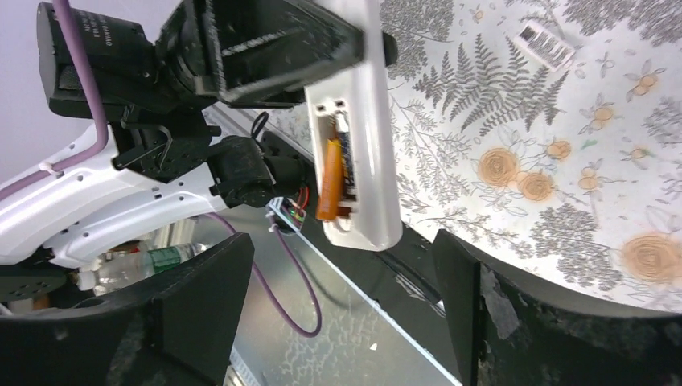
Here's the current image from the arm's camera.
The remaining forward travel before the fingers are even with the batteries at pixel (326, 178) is 4 cm.
